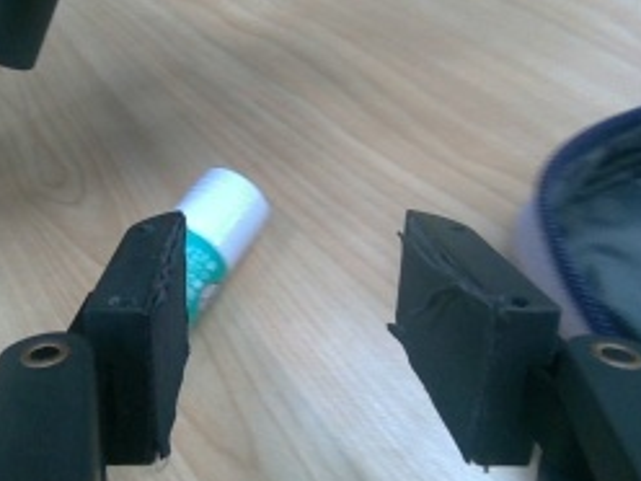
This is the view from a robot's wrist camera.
Find the depth of the glue stick at (218, 236). Use a full sentence. The camera sees the glue stick at (218, 236) at a depth of 16 centimeters.
Find the depth of point (280, 259). Use a full sentence. The camera sees point (280, 259) at a depth of 18 centimeters.
Find the depth of point (104, 342). Use a full sentence. The camera sees point (104, 342) at a depth of 7 centimeters.
Find the depth of point (337, 254). Use a full sentence. The camera sees point (337, 254) at a depth of 18 centimeters.
Find the depth of point (259, 448). Use a full sentence. The camera sees point (259, 448) at a depth of 14 centimeters.
